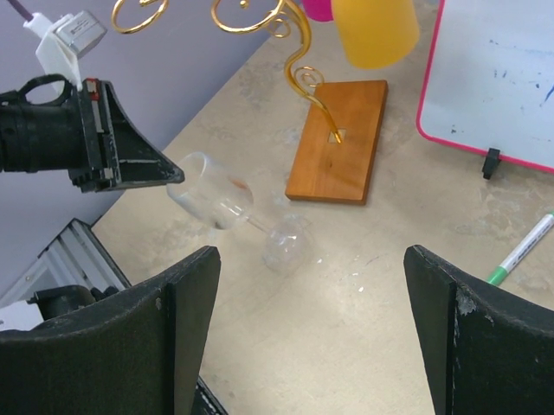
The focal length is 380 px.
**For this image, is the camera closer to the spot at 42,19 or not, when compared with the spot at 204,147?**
Yes.

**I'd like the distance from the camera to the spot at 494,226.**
About 43.9 centimetres.

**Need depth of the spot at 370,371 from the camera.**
About 43.0 centimetres.

